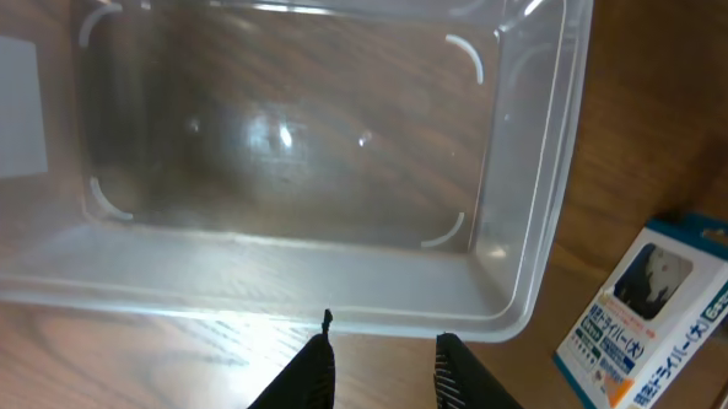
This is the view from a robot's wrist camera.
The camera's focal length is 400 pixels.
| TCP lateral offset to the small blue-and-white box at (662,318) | right: 16.7 centimetres |
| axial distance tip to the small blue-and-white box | 12.0 centimetres |
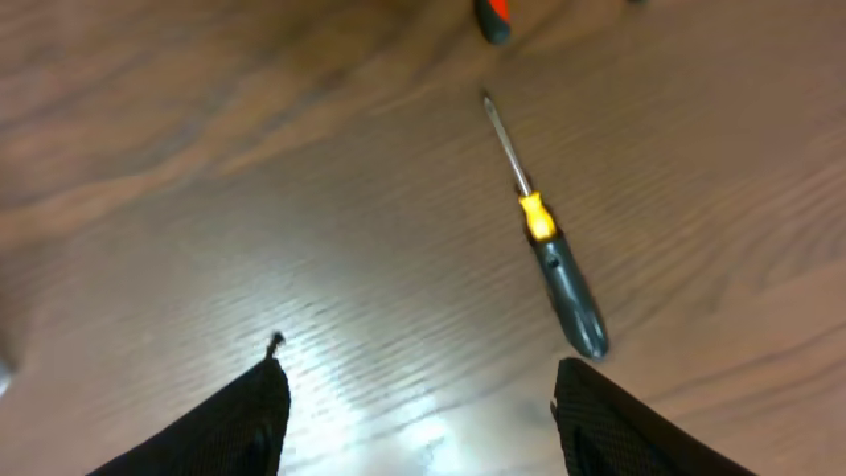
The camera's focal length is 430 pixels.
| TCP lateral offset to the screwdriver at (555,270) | right: 6.7 centimetres |
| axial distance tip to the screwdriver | 11.5 centimetres |
